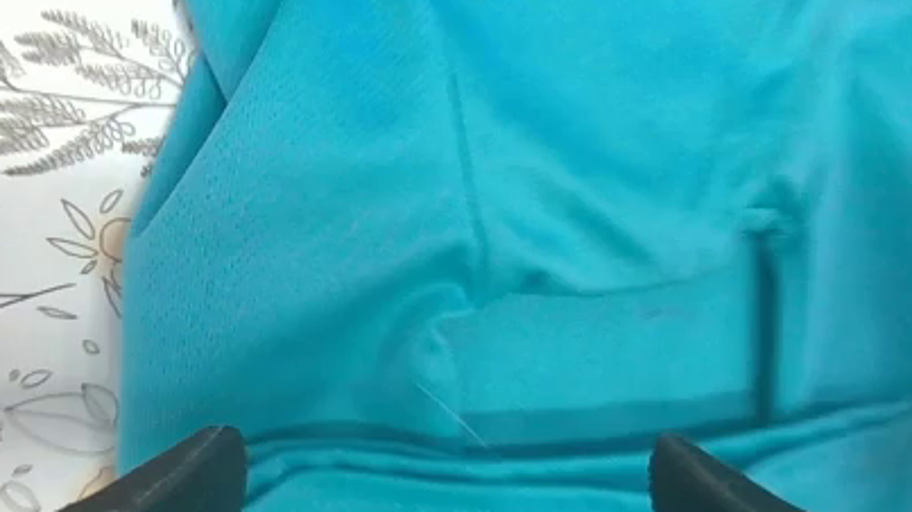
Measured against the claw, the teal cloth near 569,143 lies right.
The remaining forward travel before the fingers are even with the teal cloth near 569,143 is 0.094 m.
